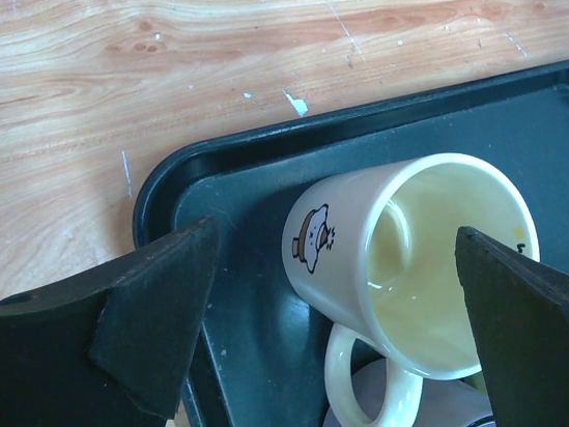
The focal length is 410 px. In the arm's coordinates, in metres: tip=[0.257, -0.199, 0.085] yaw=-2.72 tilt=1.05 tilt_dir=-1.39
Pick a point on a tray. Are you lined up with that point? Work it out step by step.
Tray: pixel (553, 125)
Spot straight below the gripper: (336, 232)
Gap right in the image ≈ 0.203 m
Gap up in the image ≈ 0.083 m
Image right, in the arm's axes = (cos(yaw), sin(yaw)) = (cos(-2.72), sin(-2.72)) = (-0.912, -0.409)
Image up, in the arm's axes = (-sin(yaw), cos(yaw)) = (0.409, -0.912)
Move = gap right × image right + gap up × image up = 0.203 × (-0.912, -0.409) + 0.083 × (0.409, -0.912) = (-0.151, -0.159) m
Goal = tip + move = (0.257, -0.199) + (-0.151, -0.159) = (0.106, -0.358) m
Length of the move = √((-0.151)² + (-0.159)²) = 0.219 m
Lined up (within 0.02 m)? 0.219 ≥ 0.02, so no
